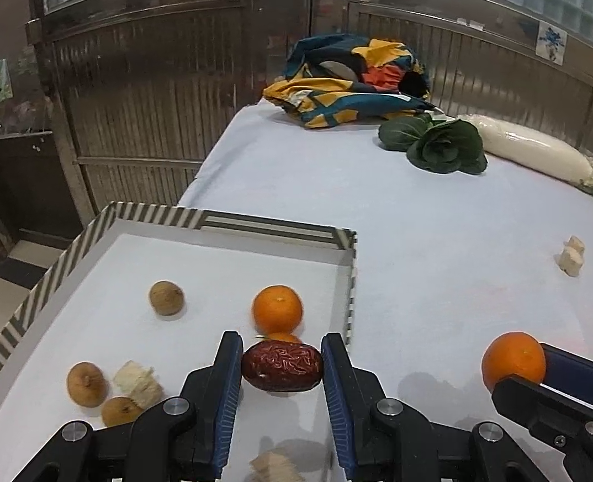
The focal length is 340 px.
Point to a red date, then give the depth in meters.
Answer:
[282,367], 0.106 meters

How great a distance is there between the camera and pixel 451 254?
303 mm

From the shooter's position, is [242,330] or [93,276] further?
[93,276]

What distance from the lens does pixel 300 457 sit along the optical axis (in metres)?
0.159

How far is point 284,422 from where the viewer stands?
0.176 meters

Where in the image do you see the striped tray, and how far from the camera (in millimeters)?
[229, 223], 278 millimeters

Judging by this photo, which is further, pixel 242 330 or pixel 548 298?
pixel 548 298

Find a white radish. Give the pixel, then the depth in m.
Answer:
[533,149], 0.465 m

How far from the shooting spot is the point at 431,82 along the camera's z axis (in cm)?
64.3

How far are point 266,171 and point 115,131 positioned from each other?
0.708 meters

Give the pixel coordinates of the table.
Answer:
[450, 262]

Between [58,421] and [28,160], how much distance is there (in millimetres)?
1455

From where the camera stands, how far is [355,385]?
88 millimetres

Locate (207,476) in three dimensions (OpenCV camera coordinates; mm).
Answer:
(-20, 54, 63)

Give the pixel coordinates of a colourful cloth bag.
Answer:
(351, 80)

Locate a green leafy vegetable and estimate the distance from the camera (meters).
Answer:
[442,143], 0.454 meters

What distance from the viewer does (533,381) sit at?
0.111 m

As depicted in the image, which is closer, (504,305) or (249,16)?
(504,305)

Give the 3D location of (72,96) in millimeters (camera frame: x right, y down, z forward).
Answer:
(-662, -448, 792)

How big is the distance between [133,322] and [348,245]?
17.5 cm

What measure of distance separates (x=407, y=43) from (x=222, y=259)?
614 millimetres

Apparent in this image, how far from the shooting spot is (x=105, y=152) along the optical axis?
2.991 ft

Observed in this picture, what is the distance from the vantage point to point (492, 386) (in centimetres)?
12.0
